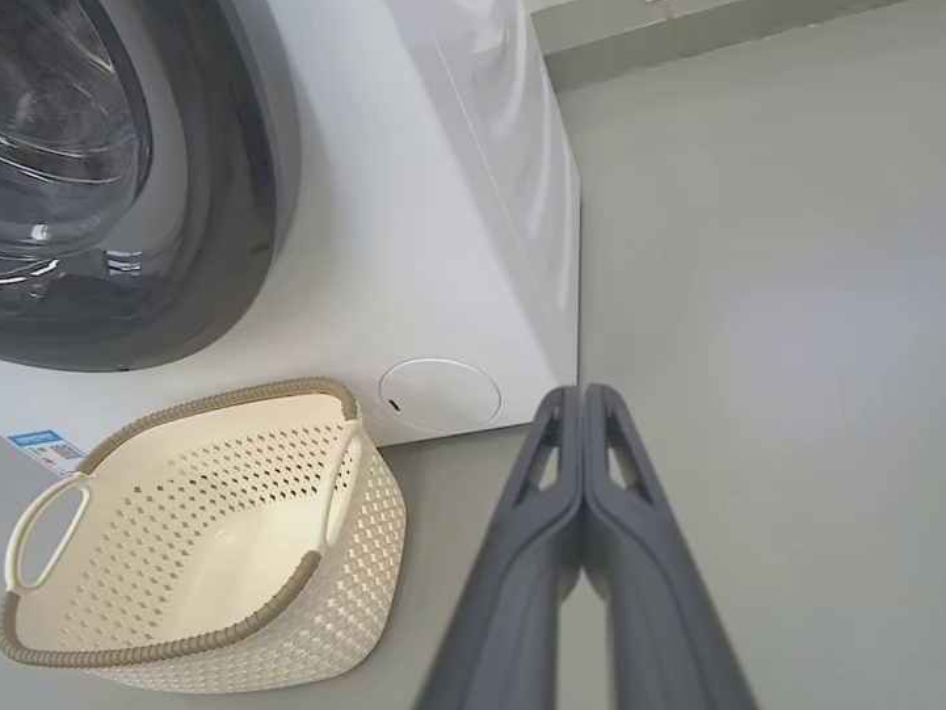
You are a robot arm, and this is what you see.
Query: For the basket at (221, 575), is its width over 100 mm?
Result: yes
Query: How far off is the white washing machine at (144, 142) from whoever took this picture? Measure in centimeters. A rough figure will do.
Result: 35 cm from the camera.
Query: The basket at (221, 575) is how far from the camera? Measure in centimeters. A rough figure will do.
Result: That's 58 cm.
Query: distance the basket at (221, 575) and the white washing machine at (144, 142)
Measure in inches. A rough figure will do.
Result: That's roughly 16 in.
